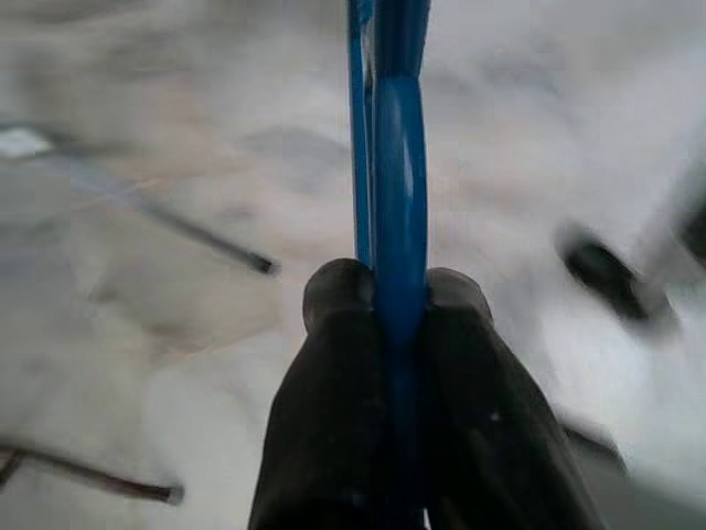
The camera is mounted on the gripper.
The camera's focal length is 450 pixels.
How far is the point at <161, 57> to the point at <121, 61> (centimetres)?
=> Approximately 8.0 cm.
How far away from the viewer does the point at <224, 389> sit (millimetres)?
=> Approximately 772 mm.
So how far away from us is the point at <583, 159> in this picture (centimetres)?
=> Approximately 71.8 cm.
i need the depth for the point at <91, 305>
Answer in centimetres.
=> Approximately 81.5 cm.
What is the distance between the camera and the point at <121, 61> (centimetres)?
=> Approximately 85.9 cm.
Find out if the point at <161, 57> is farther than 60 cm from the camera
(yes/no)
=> Yes.
